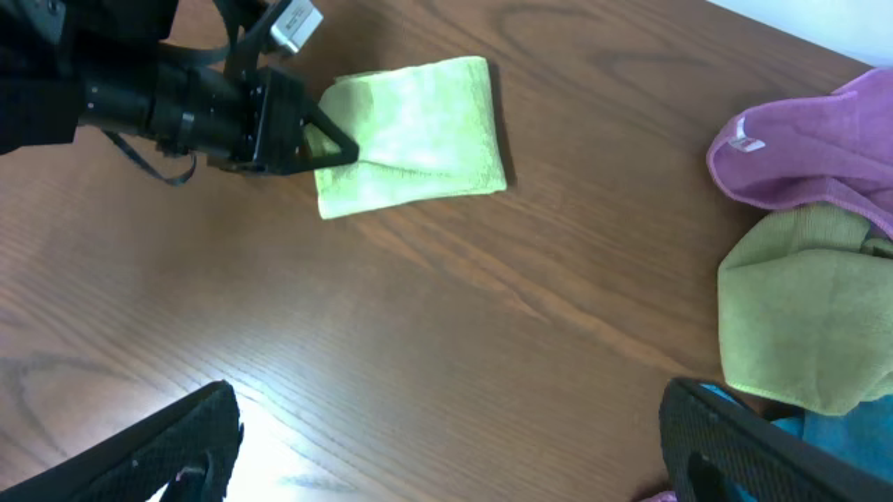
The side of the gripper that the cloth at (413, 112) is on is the left.
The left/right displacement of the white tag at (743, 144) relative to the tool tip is 25.6 centimeters to the right.
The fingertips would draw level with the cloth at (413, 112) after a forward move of 32.8 centimeters.
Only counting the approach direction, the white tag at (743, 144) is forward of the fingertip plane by 31.8 centimeters.
